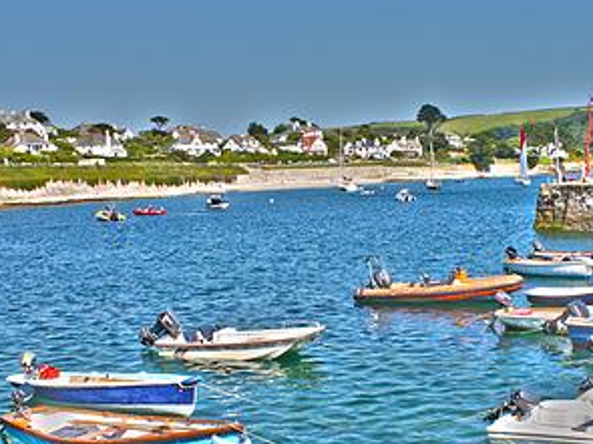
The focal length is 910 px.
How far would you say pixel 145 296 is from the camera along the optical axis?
164ft

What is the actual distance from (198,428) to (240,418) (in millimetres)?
4781

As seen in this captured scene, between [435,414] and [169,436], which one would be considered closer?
[169,436]

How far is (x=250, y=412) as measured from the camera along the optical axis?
2536 centimetres

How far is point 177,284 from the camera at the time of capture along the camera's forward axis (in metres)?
54.6

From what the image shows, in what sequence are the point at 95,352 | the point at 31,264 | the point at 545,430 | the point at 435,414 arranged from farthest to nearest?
the point at 31,264
the point at 95,352
the point at 435,414
the point at 545,430

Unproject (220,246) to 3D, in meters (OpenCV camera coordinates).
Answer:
(-6.62, 2.16, 80.74)

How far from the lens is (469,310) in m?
39.4

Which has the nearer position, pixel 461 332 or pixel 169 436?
pixel 169 436

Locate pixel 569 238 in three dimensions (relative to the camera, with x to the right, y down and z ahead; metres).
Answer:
(20.34, 1.17, 66.68)

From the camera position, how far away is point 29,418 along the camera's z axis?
23.2 metres

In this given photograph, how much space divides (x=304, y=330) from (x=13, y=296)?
26.0 metres

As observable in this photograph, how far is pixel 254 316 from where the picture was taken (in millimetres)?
41197

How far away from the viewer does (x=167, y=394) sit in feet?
78.0

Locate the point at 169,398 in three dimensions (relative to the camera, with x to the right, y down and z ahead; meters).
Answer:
(-3.27, 4.59, 23.75)

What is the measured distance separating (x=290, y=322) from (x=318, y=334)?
6197mm

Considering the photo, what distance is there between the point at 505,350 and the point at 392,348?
402 cm

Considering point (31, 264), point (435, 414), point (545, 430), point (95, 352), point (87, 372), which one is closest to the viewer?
point (545, 430)

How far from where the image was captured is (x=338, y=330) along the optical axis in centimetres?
3640

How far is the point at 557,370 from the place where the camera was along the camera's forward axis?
91.8 ft

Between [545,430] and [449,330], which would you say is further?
[449,330]

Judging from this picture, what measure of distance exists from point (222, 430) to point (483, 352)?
13758mm

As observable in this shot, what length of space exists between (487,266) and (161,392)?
3608cm
